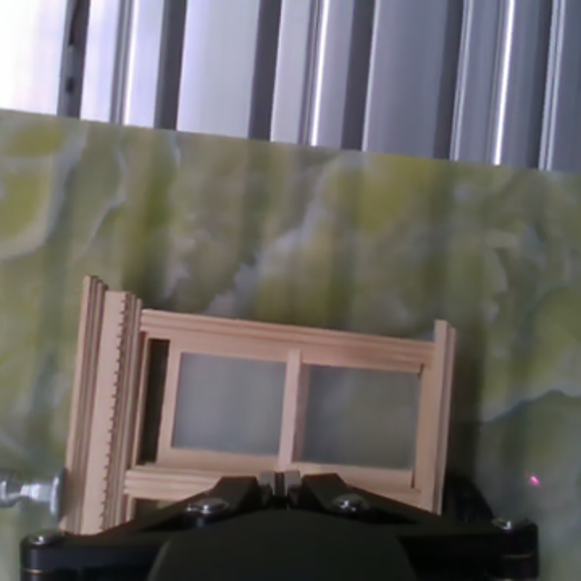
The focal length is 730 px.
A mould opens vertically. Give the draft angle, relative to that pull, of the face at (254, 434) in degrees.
89 degrees
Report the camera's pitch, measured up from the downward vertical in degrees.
3 degrees
